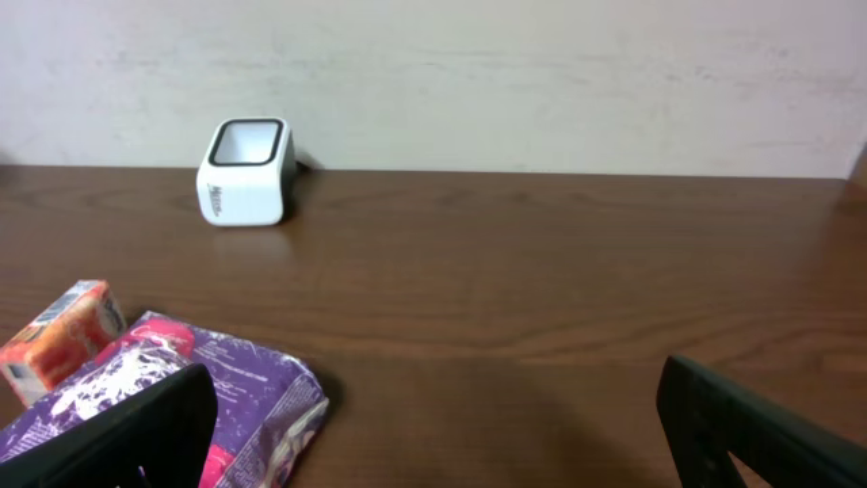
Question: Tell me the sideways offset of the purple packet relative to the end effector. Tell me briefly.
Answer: 0.079 m left to line up with the purple packet.

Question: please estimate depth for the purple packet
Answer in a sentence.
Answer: It's 0.220 m away.

